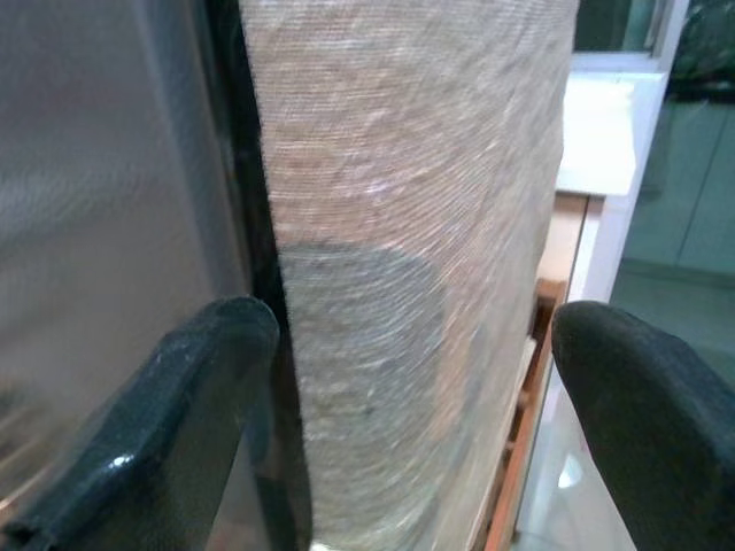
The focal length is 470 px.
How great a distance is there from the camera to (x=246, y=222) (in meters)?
0.106

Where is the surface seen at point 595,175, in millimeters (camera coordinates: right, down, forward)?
(270, -130, 572)

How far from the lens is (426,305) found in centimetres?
12.9

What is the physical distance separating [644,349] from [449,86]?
70mm

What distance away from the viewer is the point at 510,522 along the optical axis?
36.8cm

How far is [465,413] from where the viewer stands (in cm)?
19.4

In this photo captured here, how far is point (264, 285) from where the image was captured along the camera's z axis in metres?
0.111

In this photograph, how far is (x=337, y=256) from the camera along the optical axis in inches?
4.16

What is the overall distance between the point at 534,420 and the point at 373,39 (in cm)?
43.4

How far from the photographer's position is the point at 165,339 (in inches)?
2.86

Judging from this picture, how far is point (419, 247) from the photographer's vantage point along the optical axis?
0.116 metres

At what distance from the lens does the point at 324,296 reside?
11.0 centimetres

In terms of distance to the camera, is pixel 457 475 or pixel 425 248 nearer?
pixel 425 248

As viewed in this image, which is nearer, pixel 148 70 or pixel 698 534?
pixel 698 534

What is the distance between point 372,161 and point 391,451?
0.091m

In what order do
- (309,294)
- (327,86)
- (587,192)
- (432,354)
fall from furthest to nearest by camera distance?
(587,192)
(432,354)
(309,294)
(327,86)

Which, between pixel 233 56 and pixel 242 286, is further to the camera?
pixel 242 286

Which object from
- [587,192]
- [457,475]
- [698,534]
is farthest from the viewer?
[587,192]

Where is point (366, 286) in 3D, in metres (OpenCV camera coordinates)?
(-0.002, 0.002, 0.111)

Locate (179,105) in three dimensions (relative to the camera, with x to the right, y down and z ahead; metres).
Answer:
(-0.043, -0.038, 0.098)

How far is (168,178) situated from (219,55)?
3.2cm

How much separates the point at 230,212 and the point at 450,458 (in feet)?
0.445
